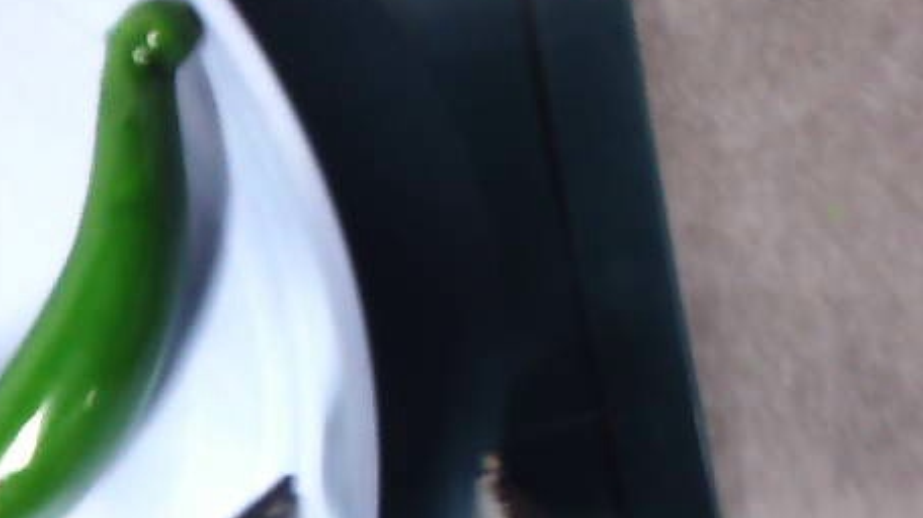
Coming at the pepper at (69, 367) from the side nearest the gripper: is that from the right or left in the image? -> right
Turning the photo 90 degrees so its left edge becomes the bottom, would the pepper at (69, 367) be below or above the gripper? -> below
